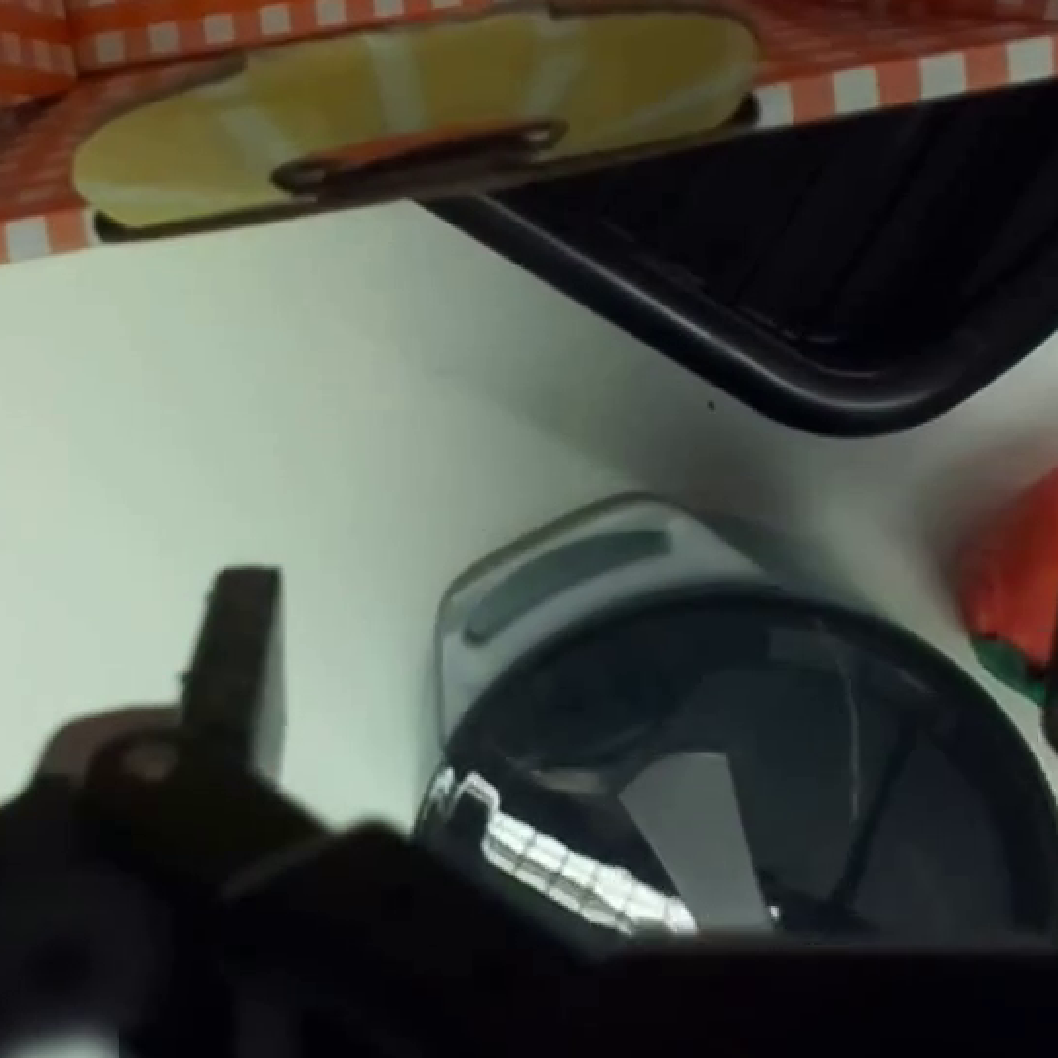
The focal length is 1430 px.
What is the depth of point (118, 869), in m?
0.11
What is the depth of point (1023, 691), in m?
0.28
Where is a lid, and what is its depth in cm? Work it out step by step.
Pixel: (732, 768)
Endpoints: (444, 767), (1037, 767)
Size in the image = 1037 - 444 = 593 px
True size ~ 10.0 cm
Depth = focal length * true size / size in the image = 1430 * 10.0 / 593 = 24.1 cm
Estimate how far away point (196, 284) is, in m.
0.31
